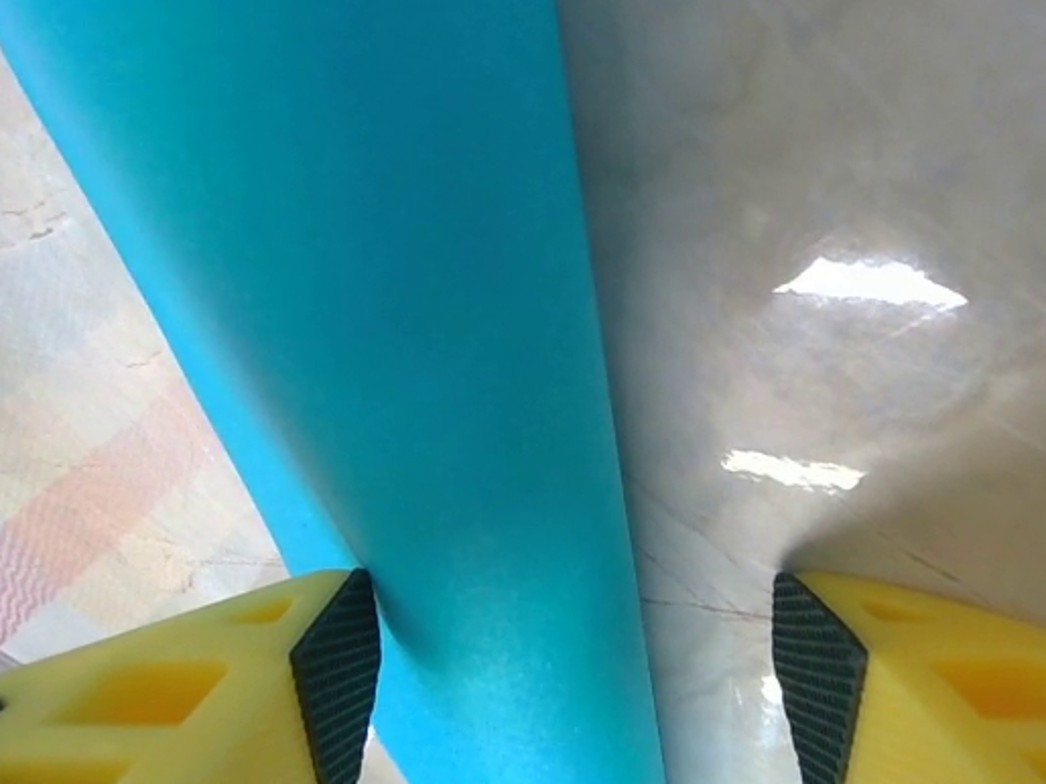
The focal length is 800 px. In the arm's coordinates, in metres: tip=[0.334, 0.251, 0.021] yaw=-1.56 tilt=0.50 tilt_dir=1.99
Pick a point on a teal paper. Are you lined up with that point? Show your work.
Teal paper: pixel (275, 31)
Where the gripper would land: (580, 604)
Offset right in the image ~ -0.019 m
Offset up in the image ~ 0.067 m
Image right, in the arm's axes = (cos(yaw), sin(yaw)) = (cos(-1.56), sin(-1.56)) = (0.011, -1.000)
Image up, in the arm's axes = (-sin(yaw), cos(yaw)) = (1.000, 0.011)
Move = offset right * image right + offset up * image up = -0.019 * (0.011, -1.000) + 0.067 * (1.000, 0.011) = (0.067, 0.020) m
Goal = tip + move = (0.334, 0.251) + (0.067, 0.020) = (0.401, 0.271) m
Length of the move = sqrt(0.067**2 + 0.020**2) = 0.070 m
Lined up (within 0.02 m)? 0.070 >= 0.02, so no
